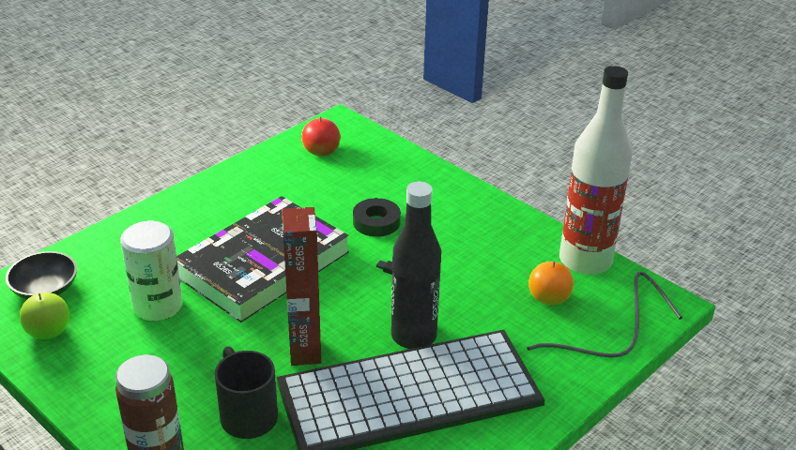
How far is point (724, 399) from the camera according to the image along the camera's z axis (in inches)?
86.37

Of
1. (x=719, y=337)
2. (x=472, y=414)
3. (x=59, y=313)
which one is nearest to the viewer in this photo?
(x=472, y=414)

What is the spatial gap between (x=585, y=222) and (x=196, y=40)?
2257 mm

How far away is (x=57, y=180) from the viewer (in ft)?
9.114

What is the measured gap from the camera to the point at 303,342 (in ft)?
4.288

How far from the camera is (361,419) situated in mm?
1238

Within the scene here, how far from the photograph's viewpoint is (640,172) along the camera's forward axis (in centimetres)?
286.0

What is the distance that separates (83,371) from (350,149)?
0.602 meters

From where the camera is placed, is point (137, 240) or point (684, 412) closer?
point (137, 240)

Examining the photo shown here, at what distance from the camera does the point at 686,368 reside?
7.428ft

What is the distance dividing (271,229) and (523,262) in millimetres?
360

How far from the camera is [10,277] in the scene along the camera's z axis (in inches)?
56.10

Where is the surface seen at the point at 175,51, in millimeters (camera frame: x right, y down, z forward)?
(-707, -552, 3357)

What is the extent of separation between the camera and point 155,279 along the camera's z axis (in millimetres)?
1344

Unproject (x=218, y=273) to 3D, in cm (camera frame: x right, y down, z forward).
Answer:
(-24.2, 6.5, 142.3)

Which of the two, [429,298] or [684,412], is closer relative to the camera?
[429,298]

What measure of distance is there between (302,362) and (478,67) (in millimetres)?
1881

